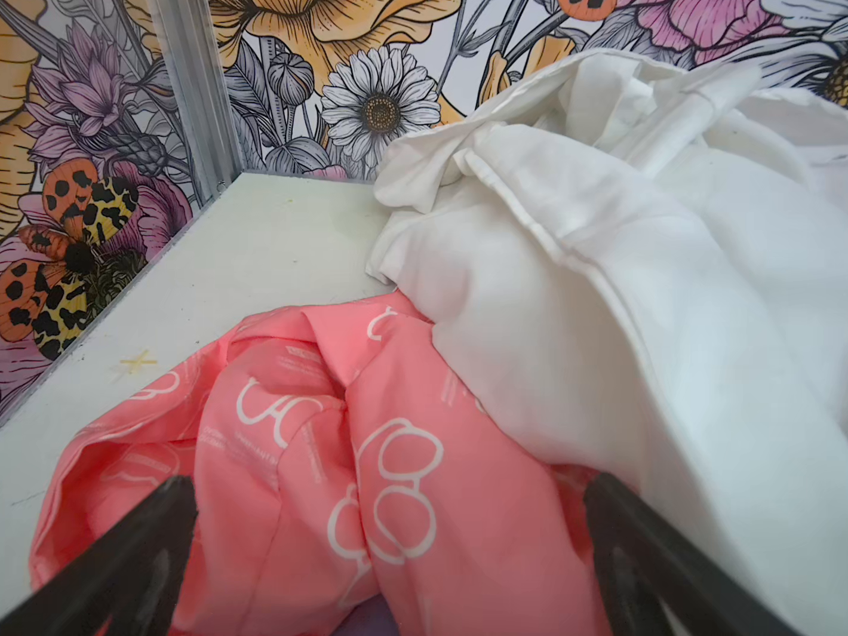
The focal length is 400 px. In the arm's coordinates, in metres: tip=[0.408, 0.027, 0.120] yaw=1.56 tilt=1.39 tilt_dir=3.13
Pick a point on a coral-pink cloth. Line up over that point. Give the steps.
Coral-pink cloth: pixel (368, 488)
Going straight down, the gripper lands at: (387, 568)
Error right in the image ≈ -0.006 m
Error up in the image ≈ 0.021 m
Image right, in the arm's axes = (cos(yaw), sin(yaw)) = (cos(1.56), sin(1.56)) = (0.011, 1.000)
Image up, in the arm's axes = (-sin(yaw), cos(yaw)) = (-1.000, 0.011)
Move = error right · image right + error up · image up = -0.006 · (0.011, 1.000) + 0.021 · (-1.000, 0.011) = (-0.021, -0.006) m
Target = tip + move = (0.408, 0.027) + (-0.021, -0.006) = (0.387, 0.021) m
Distance to move = √((-0.021)² + (-0.006)²) = 0.022 m
Lined up before the move (within 0.02 m)? 0.022 ≥ 0.02, so no
